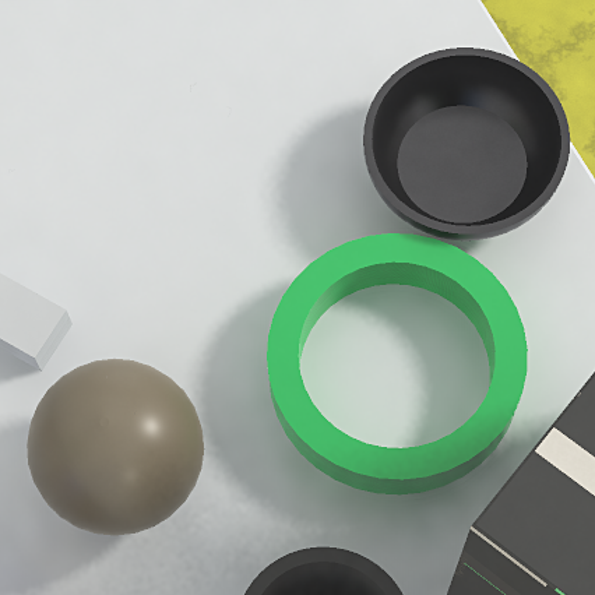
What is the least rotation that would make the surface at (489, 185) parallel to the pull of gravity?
90°
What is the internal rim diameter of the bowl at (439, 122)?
3.0 in
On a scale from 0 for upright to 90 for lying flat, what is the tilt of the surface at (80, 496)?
38°
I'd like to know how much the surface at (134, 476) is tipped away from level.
39°
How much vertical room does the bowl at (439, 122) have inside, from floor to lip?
0.9 in
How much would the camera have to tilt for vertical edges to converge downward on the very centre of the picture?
21°
